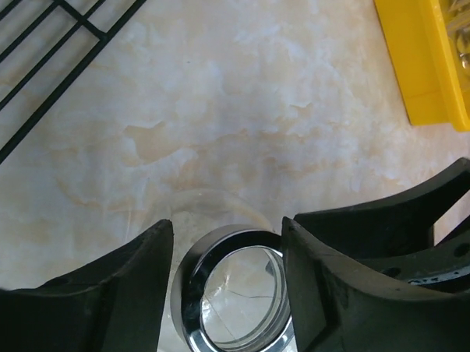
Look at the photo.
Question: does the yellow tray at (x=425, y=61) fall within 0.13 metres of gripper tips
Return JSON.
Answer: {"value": false}

